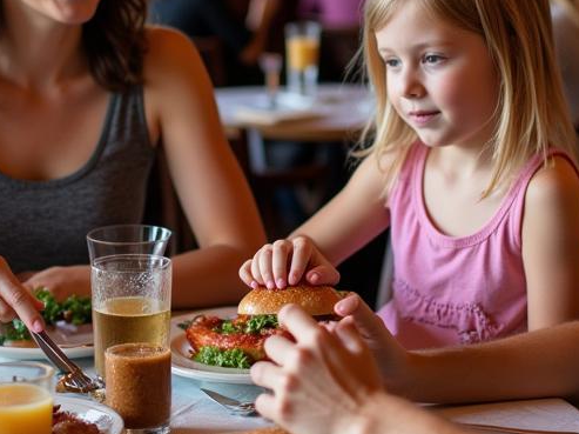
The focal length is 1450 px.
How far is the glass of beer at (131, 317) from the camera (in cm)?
159.3
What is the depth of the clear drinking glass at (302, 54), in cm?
463.3
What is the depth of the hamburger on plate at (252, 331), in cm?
174.8
